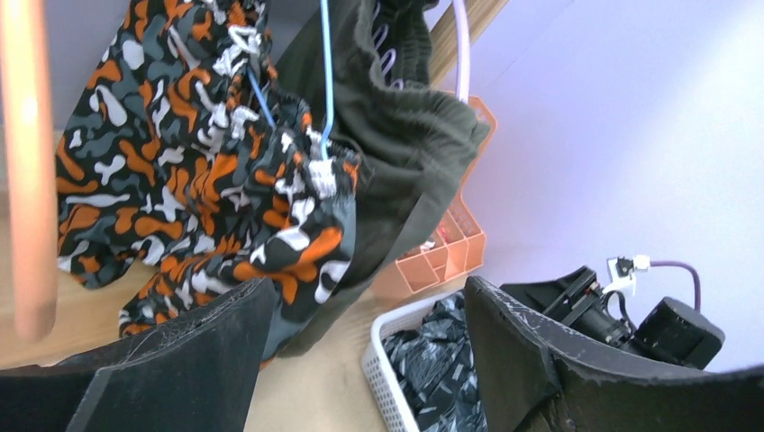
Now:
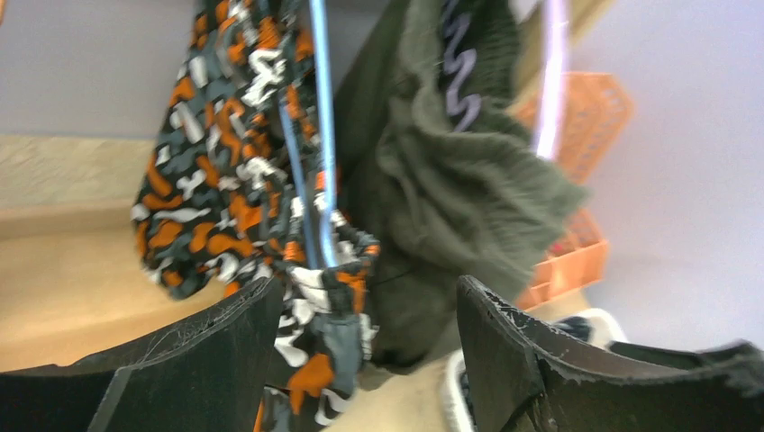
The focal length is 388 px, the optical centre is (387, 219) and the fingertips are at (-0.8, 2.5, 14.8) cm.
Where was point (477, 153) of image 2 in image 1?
[418, 103]
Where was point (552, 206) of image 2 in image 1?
[471, 134]
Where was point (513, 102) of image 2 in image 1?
[428, 86]
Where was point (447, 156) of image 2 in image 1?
[395, 108]
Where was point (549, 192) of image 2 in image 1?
[468, 124]
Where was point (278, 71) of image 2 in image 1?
[254, 44]
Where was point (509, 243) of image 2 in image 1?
[443, 160]
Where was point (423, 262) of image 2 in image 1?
[370, 197]
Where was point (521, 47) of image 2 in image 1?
[431, 49]
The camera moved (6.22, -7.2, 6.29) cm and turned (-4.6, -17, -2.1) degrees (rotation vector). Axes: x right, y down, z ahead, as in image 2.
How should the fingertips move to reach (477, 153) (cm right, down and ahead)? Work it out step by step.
Same point in image 1: (418, 103)
Lens distortion: small
Corrected for the turn = (418, 103) rotated by (4.6, 17, 2.1) degrees = (549, 61)
Parallax in y = 61 − 153 = -92 px
Pixels from centre = 61 − 219 = -158 px
Depth = (focal length × move down − pixels from centre × move ahead) ÷ parallax = (388 × (-7.2) − (-158) × 6.29) ÷ (-92) = (-2793.6 − (-993.82)) ÷ (-92) = -1799.78 ÷ (-92) = 19.6 cm
Right of the camera = (x − centre x) × depth ÷ focal length = (477 − 387) × 19.6 ÷ 388 = 4.5 cm
Down from the camera = (y − centre y) × depth ÷ focal length = (153 − 219) × 19.6 ÷ 388 = -3.3 cm
Offset = (right, down, depth) − fingertips = (4.5, -3.3, 19.6) − (-0.8, 2.5, 14.8) = (5.3, -5.8, 4.8) cm
Between the fingers? no
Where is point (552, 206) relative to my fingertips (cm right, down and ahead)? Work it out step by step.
Same point in image 1: (471, 134)
Lens distortion: small
Corrected for the turn = (471, 134) rotated by (4.6, 17, 2.1) degrees = (612, 94)
Parallax in y = 94 − 206 = -112 px
Pixels from centre = 94 − 219 = -125 px
Depth = (focal length × move down − pixels from centre × move ahead) ÷ parallax = (388 × (-7.2) − (-125) × 6.29) ÷ (-112) = (-2793.6 − (-786.25)) ÷ (-112) = -2007.35 ÷ (-112) = 17.9 cm
Right of the camera = (x − centre x) × depth ÷ focal length = (552 − 387) × 17.9 ÷ 388 = 7.6 cm
Down from the camera = (y − centre y) × depth ÷ focal length = (206 − 219) × 17.9 ÷ 388 = -0.6 cm
Offset = (right, down, depth) − fingertips = (7.6, -0.6, 17.9) − (-0.8, 2.5, 14.8) = (8.4, -3.1, 3.1) cm
Between the fingers? no
